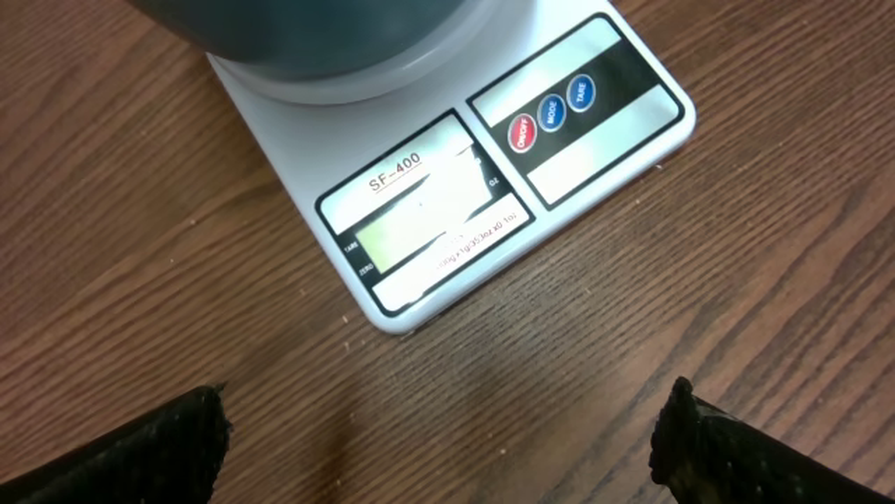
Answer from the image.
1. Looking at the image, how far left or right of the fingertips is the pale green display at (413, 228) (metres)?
Left 0.013 metres.
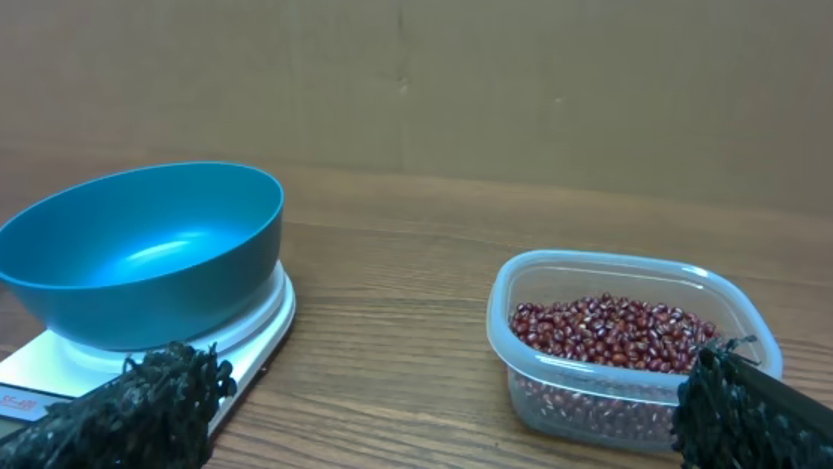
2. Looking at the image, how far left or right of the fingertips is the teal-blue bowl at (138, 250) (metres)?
Left 0.247 metres.
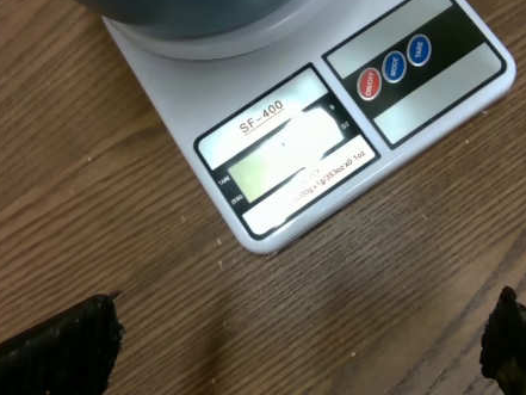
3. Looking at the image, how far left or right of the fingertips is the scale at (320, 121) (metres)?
Right 0.006 metres.
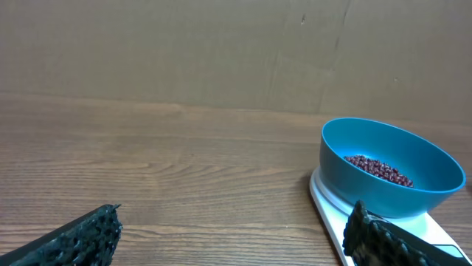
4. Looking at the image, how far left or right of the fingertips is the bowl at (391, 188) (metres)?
Right 0.162 metres.
